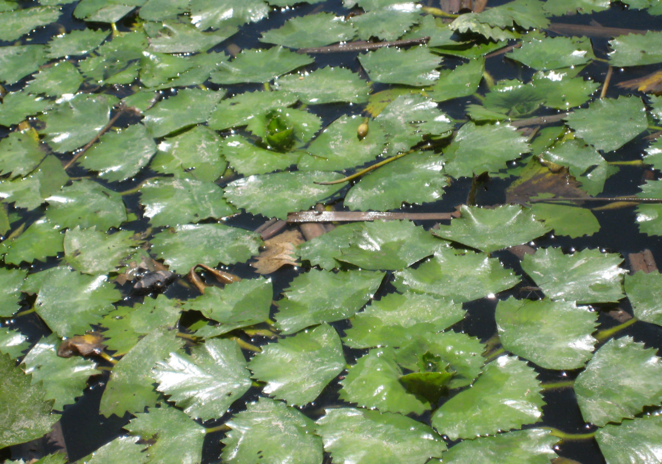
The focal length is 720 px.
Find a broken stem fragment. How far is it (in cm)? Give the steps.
Position in the image: (365, 45)
Opposite edges: (297, 52), (429, 39)
Size in pixels = √((429 - 297)² + (52 - 39)²) = 133 px
Physical size ≈ 9.3 cm
Distance = focal length · physical size / size in pixels = 720 · 9.3 / 133 = 50.3 cm
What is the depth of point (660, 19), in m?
0.482
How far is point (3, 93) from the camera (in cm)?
50.7
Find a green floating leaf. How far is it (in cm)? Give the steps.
Position in the image: (457, 276)
Opposite edges: (396, 277), (516, 276)
Size in pixels = √((516 - 396)² + (277 - 276)²) = 120 px
Physical size ≈ 6.0 cm
Distance = focal length · physical size / size in pixels = 720 · 6.0 / 120 = 36.0 cm
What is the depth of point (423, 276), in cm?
35.8
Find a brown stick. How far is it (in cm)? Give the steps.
Position in the image: (363, 216)
Opposite edges: (287, 216), (458, 216)
Size in pixels = 458 - 287 = 171 px
Physical size ≈ 9.4 cm
Distance = focal length · physical size / size in pixels = 720 · 9.4 / 171 = 39.6 cm
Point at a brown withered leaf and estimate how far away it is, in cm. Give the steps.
Position in the image: (543, 183)
Opposite edges: (510, 184), (578, 182)
Size in pixels = √((578 - 510)² + (184 - 182)²) = 68 px
Physical size ≈ 3.8 cm
Distance = focal length · physical size / size in pixels = 720 · 3.8 / 68 = 40.2 cm
